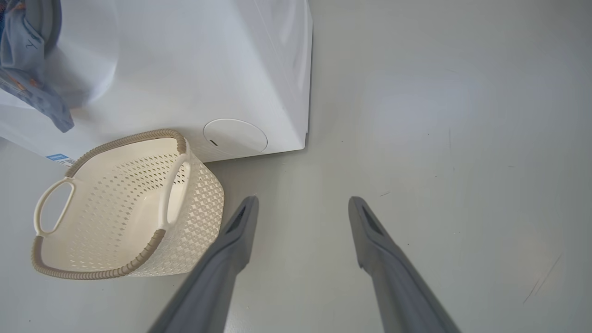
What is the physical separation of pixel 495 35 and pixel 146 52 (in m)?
0.580

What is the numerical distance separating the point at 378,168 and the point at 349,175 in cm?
4.6

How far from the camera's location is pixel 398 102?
1.340 ft

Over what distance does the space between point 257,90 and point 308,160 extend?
169 millimetres

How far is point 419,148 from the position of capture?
0.356m

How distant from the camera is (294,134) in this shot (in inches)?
14.52

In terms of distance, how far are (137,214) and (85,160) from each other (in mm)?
153

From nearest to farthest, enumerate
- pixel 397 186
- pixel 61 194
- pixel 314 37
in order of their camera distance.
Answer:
1. pixel 397 186
2. pixel 61 194
3. pixel 314 37

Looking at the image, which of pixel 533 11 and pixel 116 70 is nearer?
pixel 116 70

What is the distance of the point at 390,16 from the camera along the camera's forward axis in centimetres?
52.2

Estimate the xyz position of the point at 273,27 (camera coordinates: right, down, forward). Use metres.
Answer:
(-0.028, -0.177, 0.287)

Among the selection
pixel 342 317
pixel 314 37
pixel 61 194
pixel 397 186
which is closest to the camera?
pixel 342 317

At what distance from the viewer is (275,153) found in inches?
16.79

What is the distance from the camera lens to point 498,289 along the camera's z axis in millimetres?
246

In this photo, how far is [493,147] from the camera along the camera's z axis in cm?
32.1

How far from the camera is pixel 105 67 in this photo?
0.277 metres

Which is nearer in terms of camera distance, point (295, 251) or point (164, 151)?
point (295, 251)

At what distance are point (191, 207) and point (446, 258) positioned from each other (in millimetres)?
344

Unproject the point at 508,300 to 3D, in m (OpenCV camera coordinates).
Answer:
(0.239, 0.153, 0.238)

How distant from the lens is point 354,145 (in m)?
0.397

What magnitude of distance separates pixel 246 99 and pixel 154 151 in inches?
9.02

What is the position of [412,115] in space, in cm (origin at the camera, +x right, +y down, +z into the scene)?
(20.3, -8.6, 38.7)

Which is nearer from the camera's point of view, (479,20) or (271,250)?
(271,250)
